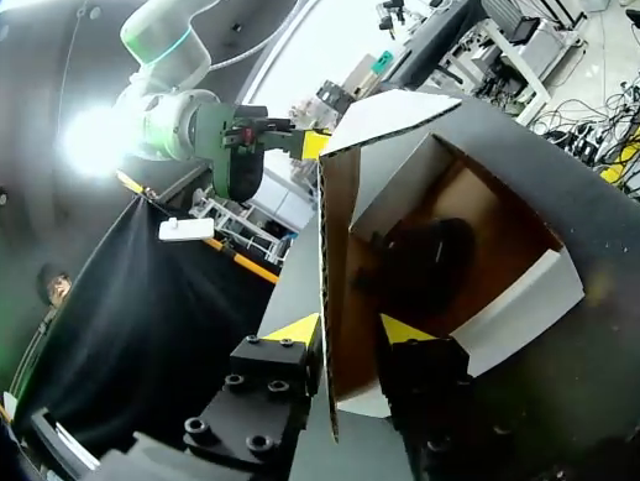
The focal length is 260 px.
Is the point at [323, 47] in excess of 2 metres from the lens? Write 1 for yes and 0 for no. 1
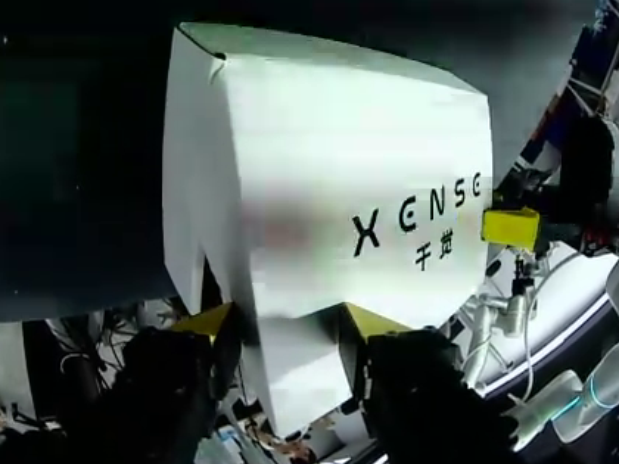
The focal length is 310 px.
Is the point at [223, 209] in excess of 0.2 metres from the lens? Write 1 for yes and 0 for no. 0
